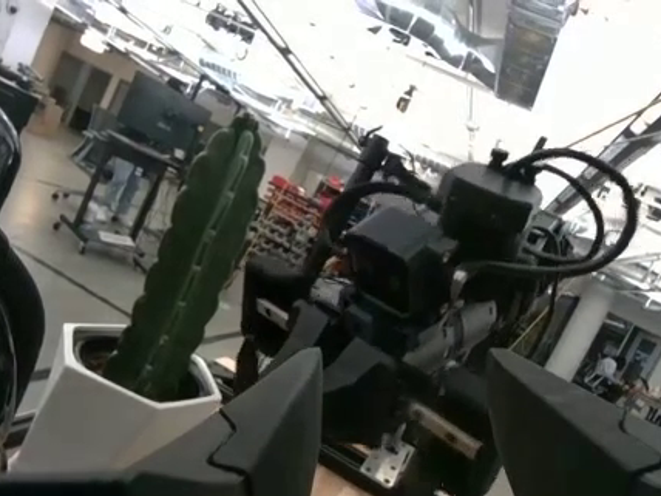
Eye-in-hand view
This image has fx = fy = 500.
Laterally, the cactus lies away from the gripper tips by 13.6 cm to the left.
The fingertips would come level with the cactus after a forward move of 29.2 cm.
